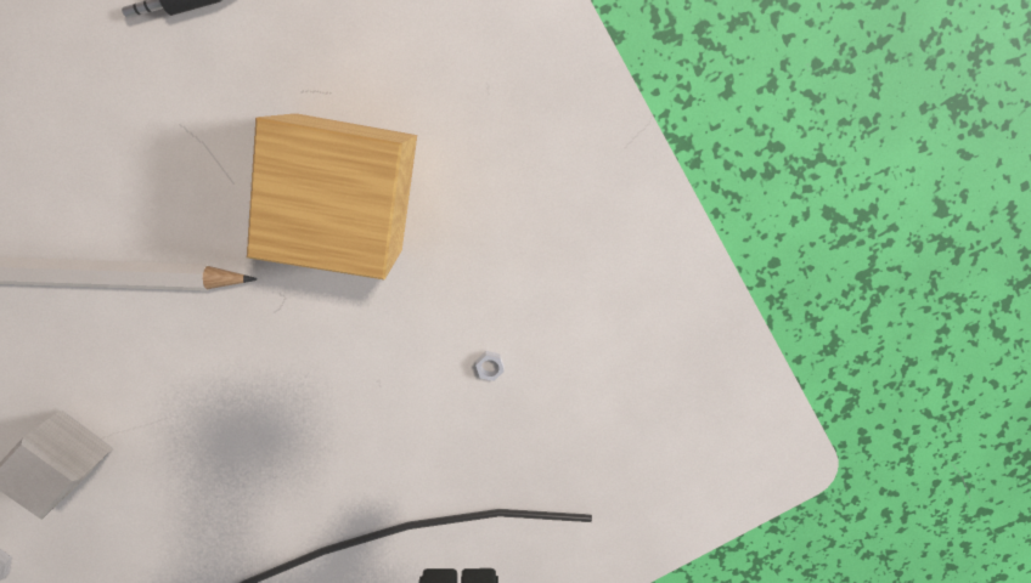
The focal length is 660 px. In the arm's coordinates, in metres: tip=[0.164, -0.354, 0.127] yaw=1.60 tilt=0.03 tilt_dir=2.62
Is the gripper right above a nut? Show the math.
Nut: pixel (494, 373)
Where the gripper would land: (474, 367)
Offset right in the image ~ 0.007 m
Offset up in the image ~ -0.001 m
Image right, in the arm's axes = (cos(yaw), sin(yaw)) = (cos(1.60), sin(1.60)) = (-0.029, 1.000)
Image up, in the arm's axes = (-sin(yaw), cos(yaw)) = (-1.000, -0.029)
Move = offset right * image right + offset up * image up = 0.007 * (-0.029, 1.000) + (-0.001) * (-1.000, -0.029) = (0.001, 0.007) m
Target = tip + move = (0.164, -0.354) + (0.001, 0.007) = (0.165, -0.347) m
Length of the move = sqrt(0.001**2 + 0.007**2) = 0.007 m
Lined up (within 0.02 m)? 0.007 < 0.02, so yes
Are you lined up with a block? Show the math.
Block: pixel (328, 194)
Where the gripper would land: (474, 367)
Offset right in the image ~ -0.041 m
Offset up in the image ~ 0.073 m
Image right, in the arm's axes = (cos(yaw), sin(yaw)) = (cos(1.60), sin(1.60)) = (-0.029, 1.000)
Image up, in the arm's axes = (-sin(yaw), cos(yaw)) = (-1.000, -0.029)
Move = offset right * image right + offset up * image up = -0.041 * (-0.029, 1.000) + 0.073 * (-1.000, -0.029) = (-0.072, -0.043) m
Target = tip + move = (0.164, -0.354) + (-0.072, -0.043) = (0.092, -0.397) m
Length of the move = sqrt((-0.072)**2 + (-0.043)**2) = 0.084 m
Lined up (within 0.02 m)? 0.084 >= 0.02, so no
